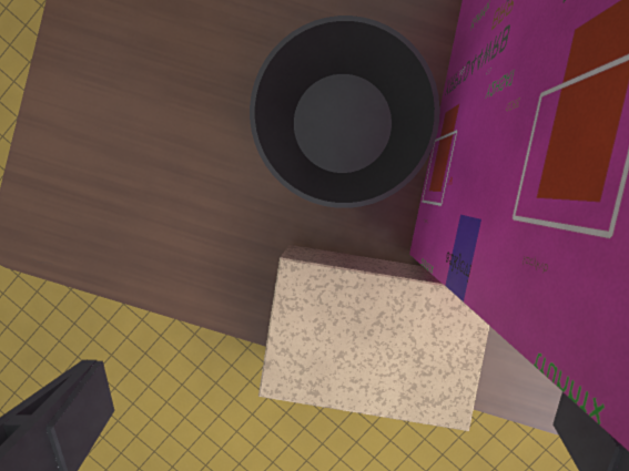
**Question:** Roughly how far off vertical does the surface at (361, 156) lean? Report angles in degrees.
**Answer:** 90 degrees

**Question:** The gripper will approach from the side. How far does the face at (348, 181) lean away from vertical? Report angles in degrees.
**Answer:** 26 degrees

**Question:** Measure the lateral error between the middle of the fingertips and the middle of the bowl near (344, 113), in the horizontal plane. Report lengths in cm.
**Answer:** 8 centimeters

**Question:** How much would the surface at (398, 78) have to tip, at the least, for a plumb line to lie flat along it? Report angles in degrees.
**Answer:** 25 degrees

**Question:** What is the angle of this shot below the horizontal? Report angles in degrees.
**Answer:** 83 degrees

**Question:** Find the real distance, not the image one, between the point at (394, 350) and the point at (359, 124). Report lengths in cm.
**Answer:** 11 centimeters

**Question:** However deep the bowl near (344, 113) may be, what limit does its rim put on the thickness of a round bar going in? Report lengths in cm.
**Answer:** 8 centimeters

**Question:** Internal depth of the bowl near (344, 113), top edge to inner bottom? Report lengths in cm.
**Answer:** 3 centimeters

